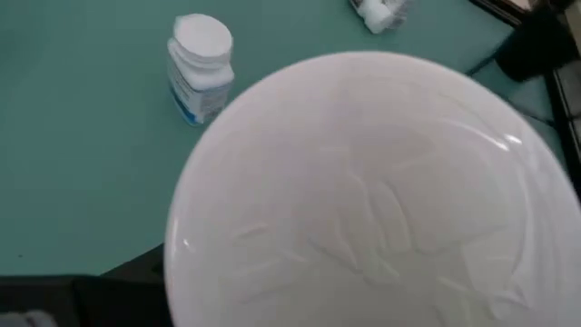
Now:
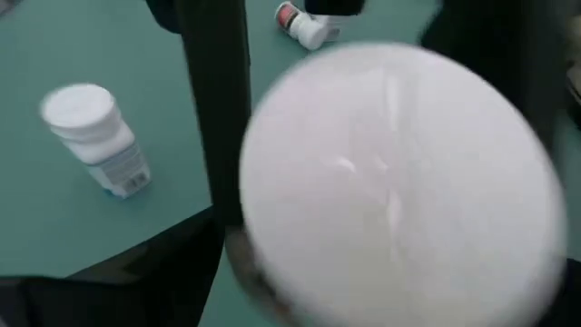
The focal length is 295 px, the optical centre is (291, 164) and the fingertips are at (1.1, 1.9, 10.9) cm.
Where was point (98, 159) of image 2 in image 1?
[202, 87]
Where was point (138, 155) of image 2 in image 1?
[226, 92]
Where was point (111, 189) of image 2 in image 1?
[195, 115]
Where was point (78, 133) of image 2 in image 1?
[195, 59]
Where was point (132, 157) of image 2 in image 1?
[222, 92]
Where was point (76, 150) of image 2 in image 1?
[186, 72]
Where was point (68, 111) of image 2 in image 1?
[195, 37]
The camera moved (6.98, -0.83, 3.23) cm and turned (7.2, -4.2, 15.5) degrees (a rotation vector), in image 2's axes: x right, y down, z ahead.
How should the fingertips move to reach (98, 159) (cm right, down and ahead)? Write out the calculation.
In image 1: (202, 87)
Lens distortion: small
With the camera's turn undone = (202, 87) rotated by (-7.2, 4.2, -15.5) degrees = (215, 149)
Parallax in x = 215 − 98 = 117 px
Pixels from centre = 215 − 291 = -76 px
Depth = (focal length × move right − pixels from centre × move ahead) / parallax = (295 × 6.98 − (-76) × 3.23) / 117 = (2059.1 − (-245.48)) / 117 = 2304.58 / 117 = 19.7 cm
Right of the camera = (x − centre x) × depth / focal length = (98 − 291) × 19.7 / 295 = -12.9 cm
Down from the camera = (y − centre y) × depth / focal length = (159 − 164) × 19.7 / 295 = -0.3 cm
Offset = (right, down, depth) − fingertips = (-12.9, -0.3, 19.7) − (1.1, 1.9, 10.9) = (-14.0, -2.2, 8.8) cm
Between the fingers? no
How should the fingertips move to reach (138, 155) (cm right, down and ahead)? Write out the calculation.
In image 1: (226, 92)
Lens distortion: small
With the camera's turn undone = (226, 92) rotated by (-7.2, 4.2, -15.5) degrees = (238, 147)
Parallax in x = 238 − 138 = 100 px
Pixels from centre = 238 − 291 = -53 px
Depth = (focal length × move right − pixels from centre × move ahead) / parallax = (295 × 6.98 − (-53) × 3.23) / 100 = (2059.1 − (-171.19)) / 100 = 2230.29 / 100 = 22.3 cm
Right of the camera = (x − centre x) × depth / focal length = (138 − 291) × 22.3 / 295 = -11.6 cm
Down from the camera = (y − centre y) × depth / focal length = (155 − 164) × 22.3 / 295 = -0.7 cm
Offset = (right, down, depth) − fingertips = (-11.6, -0.7, 22.3) − (1.1, 1.9, 10.9) = (-12.7, -2.6, 11.4) cm
Between the fingers? no
